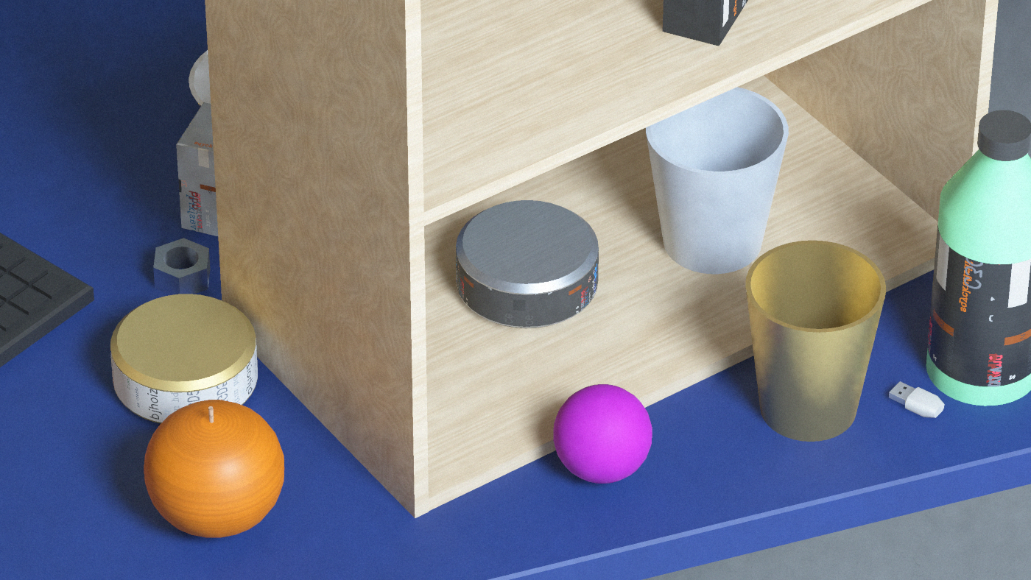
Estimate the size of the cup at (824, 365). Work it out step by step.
True span ≈ 11.5 cm
Edges: (810, 241), (833, 437)
Apparent span = √((833 − 810)² + (437 − 241)²) = 197 px
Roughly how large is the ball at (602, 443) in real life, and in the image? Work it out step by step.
True span ≈ 5.6 cm
Edges: (602, 384), (602, 483)
Apparent span = 483 − 384 = 99 px
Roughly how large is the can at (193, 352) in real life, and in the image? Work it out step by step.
True span ≈ 8.6 cm
Edges: (112, 371), (255, 338)
Apparent span = √((255 − 112)² + (371 − 338)²) = 147 px
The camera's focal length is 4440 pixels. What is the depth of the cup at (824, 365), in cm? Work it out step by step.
Depth = focal length × true span / apparent span = 4440 × 11.5 / 197 = 259.2 cm
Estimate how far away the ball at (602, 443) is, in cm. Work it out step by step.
Depth = focal length × true span / apparent span = 4440 × 5.6 / 99 = 251.2 cm
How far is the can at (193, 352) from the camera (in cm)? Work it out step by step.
Depth = focal length × true span / apparent span = 4440 × 8.6 / 147 = 259.8 cm
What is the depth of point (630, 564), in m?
2.520
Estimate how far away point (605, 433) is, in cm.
251.2
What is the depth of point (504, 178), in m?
2.410
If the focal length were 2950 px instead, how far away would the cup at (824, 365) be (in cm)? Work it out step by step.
Depth = focal length × true span / apparent span = 2950 × 11.5 / 197 = 172.2 cm
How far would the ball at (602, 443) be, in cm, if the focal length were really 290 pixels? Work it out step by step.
Depth = focal length × true span / apparent span = 290 × 5.6 / 99 = 16.4 cm
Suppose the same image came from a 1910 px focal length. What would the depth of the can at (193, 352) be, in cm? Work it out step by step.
Depth = focal length × true span / apparent span = 1910 × 8.6 / 147 = 111.7 cm
